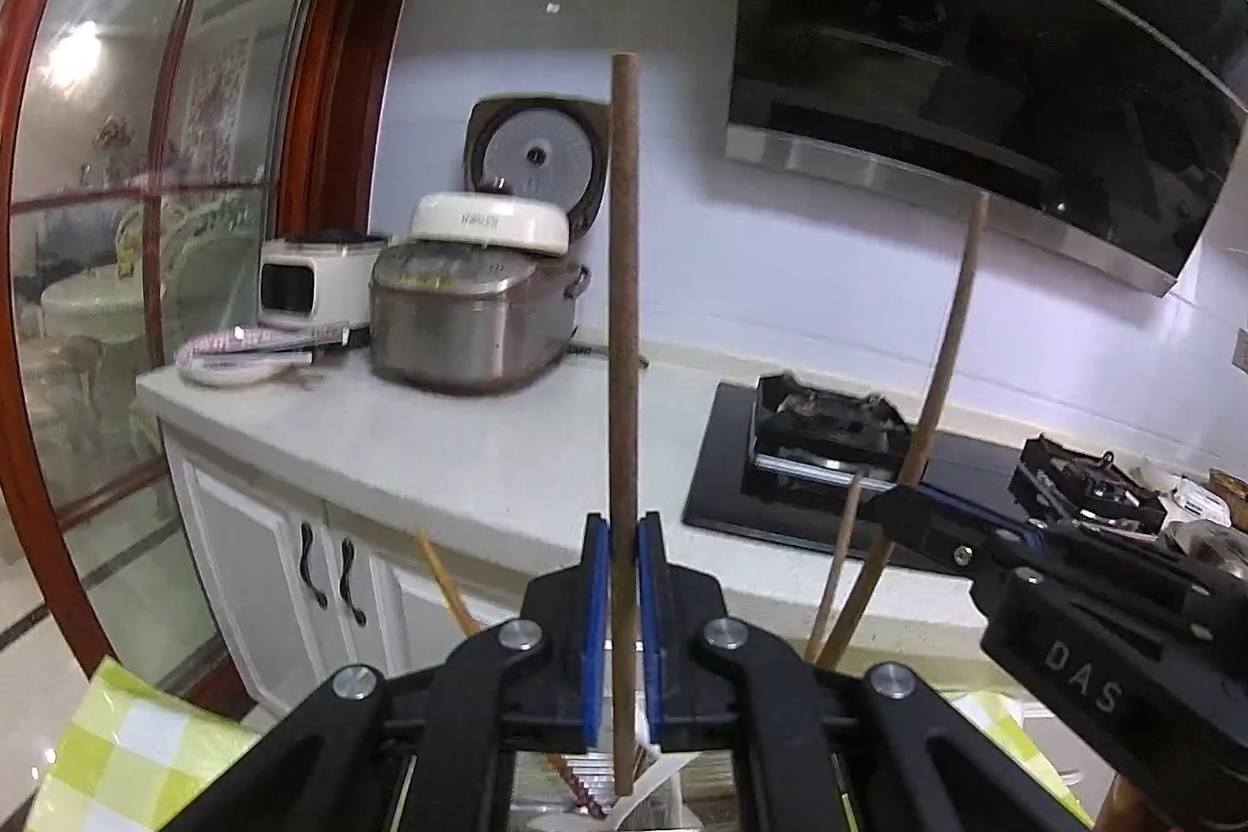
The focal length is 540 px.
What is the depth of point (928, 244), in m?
0.790
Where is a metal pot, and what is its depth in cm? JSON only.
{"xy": [462, 318], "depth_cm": 62.3}
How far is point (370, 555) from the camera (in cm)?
51.2
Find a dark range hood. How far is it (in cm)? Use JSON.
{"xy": [956, 19], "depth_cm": 48.5}
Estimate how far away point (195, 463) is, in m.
0.573
